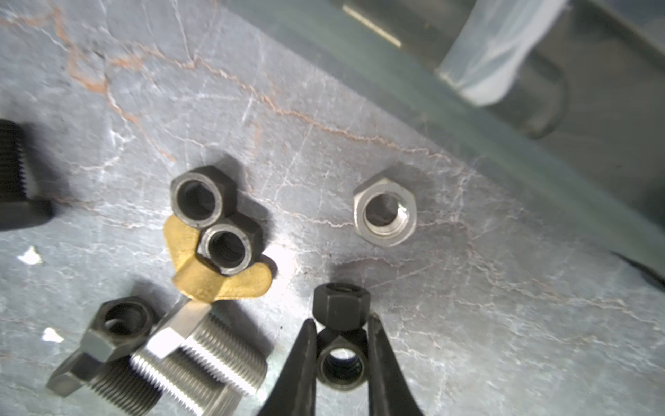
does the silver nut @ (385, 216) exceed 2.3 inches in distance from the camera
True or false?
Answer:
True.
what is distance of the black hex nut @ (339, 367) to the camera
Measure in inches.
Answer:
Approx. 3.5 inches.
The point at (489, 220) is less than 2 inches from camera, true? True or false?
Answer:
False.
Need depth of the brass wing nut @ (219, 284) from the camera. Measure in inches.
Answer:
Approx. 3.8 inches.
What's the distance to the point at (239, 282) from the camera position, in inches?
Answer:
Approx. 3.9 inches.
In this picture, how far from the camera is the point at (208, 67), in inches?
Answer:
Approx. 3.5 inches.
Please compute the straight-line distance between the silver nut @ (385, 216) and the brass wing nut @ (219, 284). Measure in inches.
Answer:
Approx. 2.9 inches.
